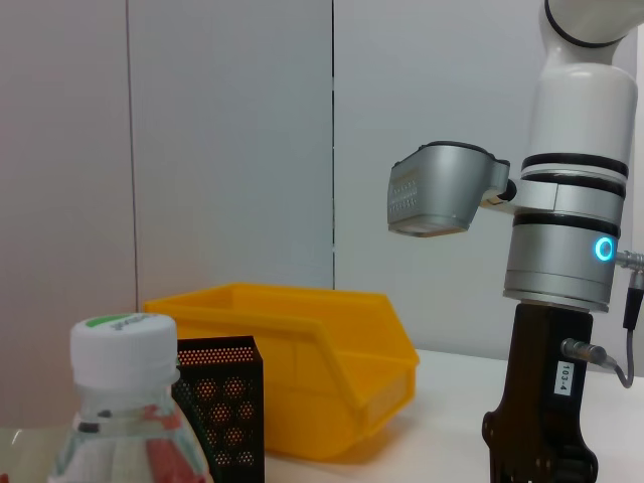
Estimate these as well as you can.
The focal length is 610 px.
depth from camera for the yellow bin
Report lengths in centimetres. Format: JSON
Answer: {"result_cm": 46.8}
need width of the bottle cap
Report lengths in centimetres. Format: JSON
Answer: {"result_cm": 3.1}
